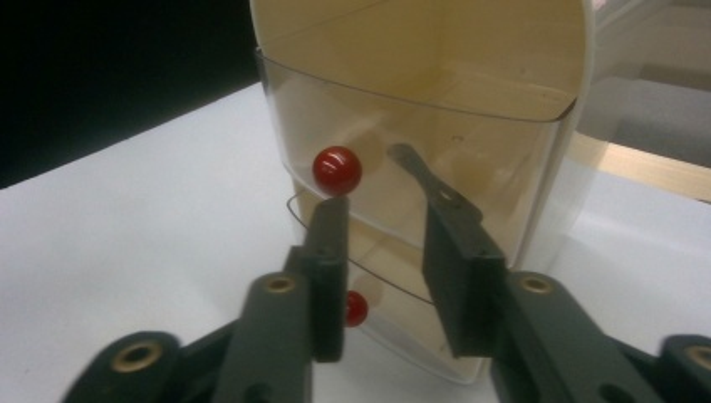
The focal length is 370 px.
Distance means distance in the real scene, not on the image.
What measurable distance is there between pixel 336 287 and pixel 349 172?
0.121 feet

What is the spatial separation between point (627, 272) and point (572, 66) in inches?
5.65

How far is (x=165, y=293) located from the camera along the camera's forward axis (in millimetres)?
261

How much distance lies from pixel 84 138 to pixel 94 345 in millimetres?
474

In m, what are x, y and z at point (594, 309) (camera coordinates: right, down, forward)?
(0.151, 0.068, 0.227)

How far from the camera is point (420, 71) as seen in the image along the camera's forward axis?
250 millimetres

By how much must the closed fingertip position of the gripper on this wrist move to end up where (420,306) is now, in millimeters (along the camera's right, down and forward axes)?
(20, 39, 46)

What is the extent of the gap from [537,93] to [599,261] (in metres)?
0.13

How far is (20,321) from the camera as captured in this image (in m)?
0.25

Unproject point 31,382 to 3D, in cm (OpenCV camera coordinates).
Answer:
(-19.3, 10.8, 21.7)

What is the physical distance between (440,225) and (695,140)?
161.0cm

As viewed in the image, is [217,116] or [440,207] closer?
[440,207]

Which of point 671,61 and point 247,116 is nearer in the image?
point 247,116

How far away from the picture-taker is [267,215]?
31.9 centimetres

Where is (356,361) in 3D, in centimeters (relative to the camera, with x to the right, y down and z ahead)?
(0.1, 9.4, 21.4)

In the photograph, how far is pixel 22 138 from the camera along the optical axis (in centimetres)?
52.0

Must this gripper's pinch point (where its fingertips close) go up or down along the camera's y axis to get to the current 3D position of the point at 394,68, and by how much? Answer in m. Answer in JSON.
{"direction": "up", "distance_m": 0.090}

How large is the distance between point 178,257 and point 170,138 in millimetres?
210

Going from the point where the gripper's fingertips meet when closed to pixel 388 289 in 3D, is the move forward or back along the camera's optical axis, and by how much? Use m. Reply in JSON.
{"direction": "forward", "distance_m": 0.052}

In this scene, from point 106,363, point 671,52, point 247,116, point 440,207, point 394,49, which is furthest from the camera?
point 671,52

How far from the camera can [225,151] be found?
0.41 meters

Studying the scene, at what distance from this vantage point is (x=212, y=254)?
28.8cm

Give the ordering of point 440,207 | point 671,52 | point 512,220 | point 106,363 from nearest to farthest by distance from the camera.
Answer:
point 106,363, point 440,207, point 512,220, point 671,52

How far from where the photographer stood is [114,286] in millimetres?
269

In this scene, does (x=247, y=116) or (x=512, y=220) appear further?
(x=247, y=116)

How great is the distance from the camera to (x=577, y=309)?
0.06 metres

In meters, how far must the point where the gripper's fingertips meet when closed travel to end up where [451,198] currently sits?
0.03
